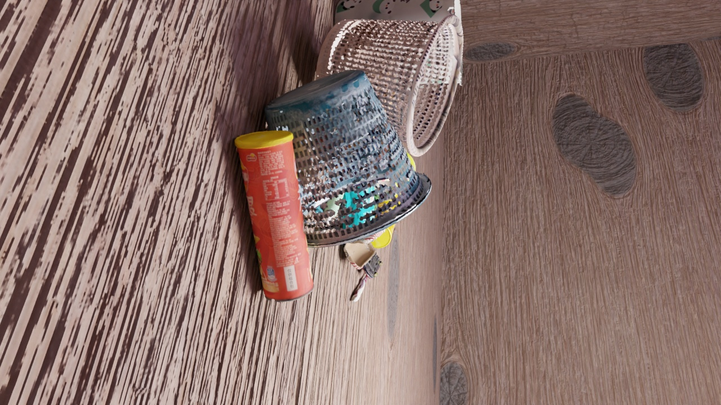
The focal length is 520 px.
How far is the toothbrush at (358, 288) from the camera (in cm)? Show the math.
Edges: (367, 276), (352, 301)
True size parallel to the image plane ≈ 6.8 cm
Apparent size = sqrt((367 - 352)^2 + (301 - 276)^2) = 29 px
Distance = focal length * true size / apparent size = 520 * 6.8 / 29 = 121.9 cm
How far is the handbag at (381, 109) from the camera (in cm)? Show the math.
Edges: (361, 68), (402, 148)
True size parallel to the image plane ≈ 18.4 cm
Apparent size = sqrt((402 - 361)^2 + (148 - 68)^2) = 90 px
Distance = focal length * true size / apparent size = 520 * 18.4 / 90 = 106.3 cm
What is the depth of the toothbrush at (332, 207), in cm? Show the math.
Edges: (333, 195), (325, 227)
True size parallel to the image plane ≈ 6.3 cm
Apparent size = sqrt((333 - 325)^2 + (227 - 195)^2) = 33 px
Distance = focal length * true size / apparent size = 520 * 6.3 / 33 = 99.3 cm
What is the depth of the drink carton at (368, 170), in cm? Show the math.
Edges: (353, 171), (388, 169)
True size parallel to the image plane ≈ 7.7 cm
Apparent size = sqrt((388 - 353)^2 + (171 - 169)^2) = 35 px
Distance = focal length * true size / apparent size = 520 * 7.7 / 35 = 114.4 cm
